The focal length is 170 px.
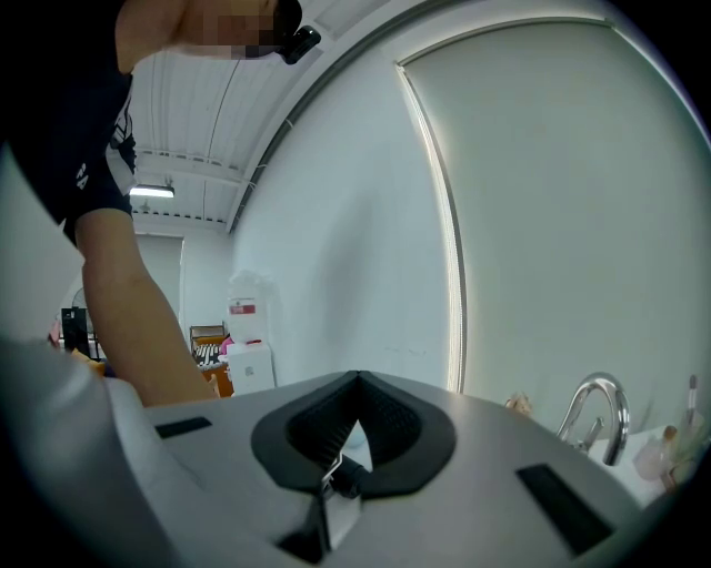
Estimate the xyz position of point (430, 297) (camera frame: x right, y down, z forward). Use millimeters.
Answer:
(168, 30, 369)

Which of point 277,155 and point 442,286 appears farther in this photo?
point 277,155

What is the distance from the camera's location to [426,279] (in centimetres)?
37.7

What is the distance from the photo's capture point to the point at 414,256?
39.8cm

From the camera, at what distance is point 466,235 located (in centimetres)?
42.1

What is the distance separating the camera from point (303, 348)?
77.1cm

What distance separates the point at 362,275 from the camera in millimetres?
517

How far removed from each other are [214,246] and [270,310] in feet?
10.752

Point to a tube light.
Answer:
(153, 192)

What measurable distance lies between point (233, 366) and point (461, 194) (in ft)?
4.783

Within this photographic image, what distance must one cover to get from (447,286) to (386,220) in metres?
0.247

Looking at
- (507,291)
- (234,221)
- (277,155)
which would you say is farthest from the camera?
(234,221)

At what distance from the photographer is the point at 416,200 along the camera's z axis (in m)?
0.394

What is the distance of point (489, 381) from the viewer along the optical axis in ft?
1.160

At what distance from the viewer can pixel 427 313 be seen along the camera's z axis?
373 mm

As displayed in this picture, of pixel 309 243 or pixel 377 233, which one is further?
pixel 309 243

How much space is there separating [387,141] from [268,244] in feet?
3.586

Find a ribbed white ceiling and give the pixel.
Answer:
(212, 99)

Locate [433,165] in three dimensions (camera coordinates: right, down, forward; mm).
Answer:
(243, -382, 443)
